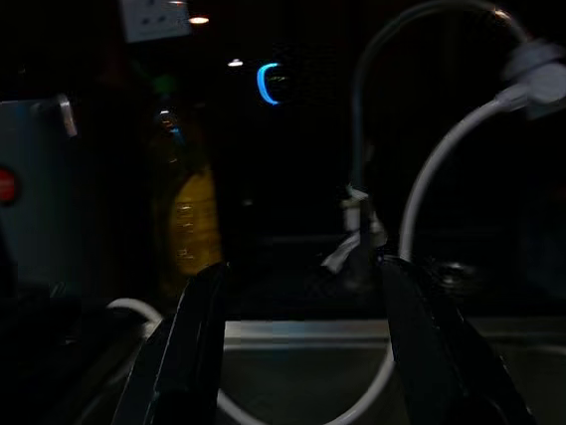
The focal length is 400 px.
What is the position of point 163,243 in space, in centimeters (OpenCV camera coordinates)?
(-14.5, 3.7, 48.2)

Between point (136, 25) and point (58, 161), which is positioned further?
point (136, 25)

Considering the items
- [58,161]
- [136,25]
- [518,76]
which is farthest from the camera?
[136,25]

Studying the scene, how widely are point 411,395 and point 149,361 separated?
0.170ft

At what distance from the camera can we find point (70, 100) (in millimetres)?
405

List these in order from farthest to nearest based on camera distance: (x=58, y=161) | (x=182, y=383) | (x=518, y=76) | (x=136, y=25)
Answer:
(x=136, y=25), (x=58, y=161), (x=518, y=76), (x=182, y=383)

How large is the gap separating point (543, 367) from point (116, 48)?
1.896ft

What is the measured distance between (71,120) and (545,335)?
1.719 feet

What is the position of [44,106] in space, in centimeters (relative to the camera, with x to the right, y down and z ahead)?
(-23.4, -10.4, 38.4)

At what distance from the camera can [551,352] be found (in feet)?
1.284

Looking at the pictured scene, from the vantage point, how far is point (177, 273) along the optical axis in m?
0.486

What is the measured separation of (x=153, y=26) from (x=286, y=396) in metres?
0.447

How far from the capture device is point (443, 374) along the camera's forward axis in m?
0.070

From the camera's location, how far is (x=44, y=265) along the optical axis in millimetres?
414

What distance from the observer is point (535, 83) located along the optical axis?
311 millimetres

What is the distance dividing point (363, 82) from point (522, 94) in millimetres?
148

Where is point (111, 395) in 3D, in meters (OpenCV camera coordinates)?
(-0.160, 0.171, 0.369)

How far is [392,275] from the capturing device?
0.330 feet

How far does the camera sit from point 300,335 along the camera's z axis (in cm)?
42.7

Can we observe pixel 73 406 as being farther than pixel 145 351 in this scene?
Yes

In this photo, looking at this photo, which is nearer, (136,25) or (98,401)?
(98,401)

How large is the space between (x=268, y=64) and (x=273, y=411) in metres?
0.388

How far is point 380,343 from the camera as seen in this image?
0.415 metres
